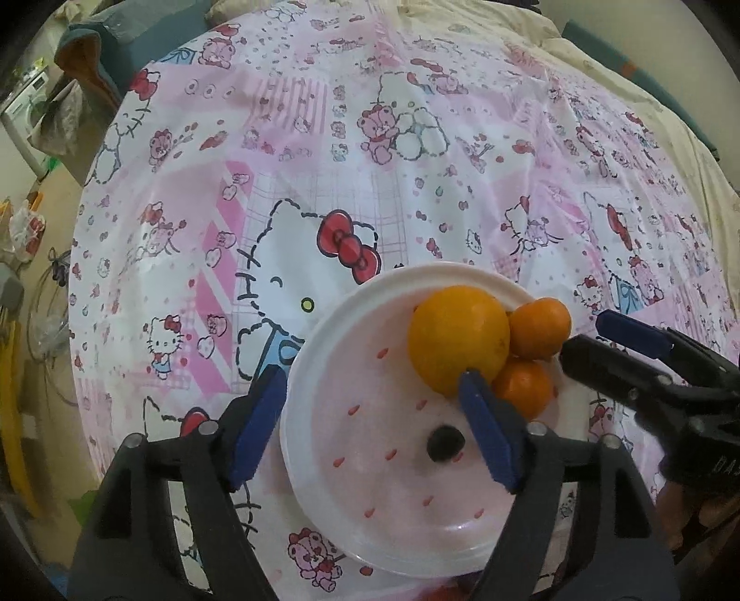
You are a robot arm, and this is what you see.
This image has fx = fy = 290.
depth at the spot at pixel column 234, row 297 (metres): 0.157
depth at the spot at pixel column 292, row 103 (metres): 0.231
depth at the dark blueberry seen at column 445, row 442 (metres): 0.152
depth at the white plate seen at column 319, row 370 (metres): 0.150
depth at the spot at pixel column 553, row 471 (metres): 0.052
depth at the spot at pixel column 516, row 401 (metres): 0.143
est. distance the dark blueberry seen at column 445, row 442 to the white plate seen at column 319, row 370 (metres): 0.087
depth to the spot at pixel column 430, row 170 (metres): 0.213
